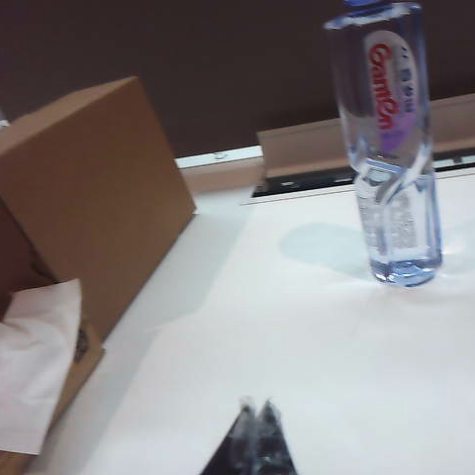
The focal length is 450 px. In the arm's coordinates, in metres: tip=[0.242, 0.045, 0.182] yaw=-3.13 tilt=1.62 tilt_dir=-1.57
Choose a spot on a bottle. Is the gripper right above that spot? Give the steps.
Bottle: at (377, 42)
Spot straight below the gripper: below the picture
Offset right in the picture: about 0.060 m
Offset up in the picture: about 0.228 m
Picture right, in the arm's axes = (cos(yaw), sin(yaw)) = (cos(-3.13), sin(-3.13)) = (-1.000, -0.012)
Picture up, in the arm's axes = (-sin(yaw), cos(yaw)) = (0.012, -1.000)
Move = offset right * picture right + offset up * picture up = 0.060 * (-1.000, -0.012) + 0.228 * (0.012, -1.000) = (-0.057, -0.229) m
Goal = tip + move = (0.242, 0.045) + (-0.057, -0.229) = (0.185, -0.184) m
Length of the move = sqrt((-0.057)^2 + (-0.229)^2) = 0.236 m
Lined up (within 0.02 m)? 0.236 >= 0.02, so no
